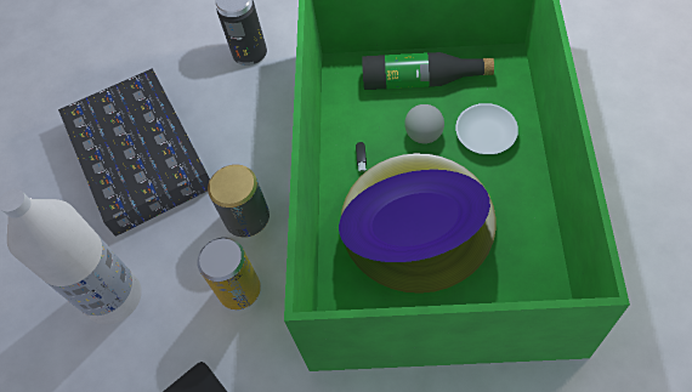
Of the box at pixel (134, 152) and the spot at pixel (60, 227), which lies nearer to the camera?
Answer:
the spot at pixel (60, 227)
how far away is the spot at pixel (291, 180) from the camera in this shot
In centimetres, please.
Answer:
90.5 cm
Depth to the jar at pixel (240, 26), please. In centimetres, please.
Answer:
119.5 cm
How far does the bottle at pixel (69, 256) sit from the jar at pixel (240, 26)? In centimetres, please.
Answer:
50.8 cm
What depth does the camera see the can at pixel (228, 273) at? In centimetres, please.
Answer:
95.7 cm
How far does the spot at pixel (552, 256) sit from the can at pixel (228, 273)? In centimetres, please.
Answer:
48.7 cm
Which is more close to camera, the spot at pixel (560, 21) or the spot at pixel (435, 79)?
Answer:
the spot at pixel (560, 21)
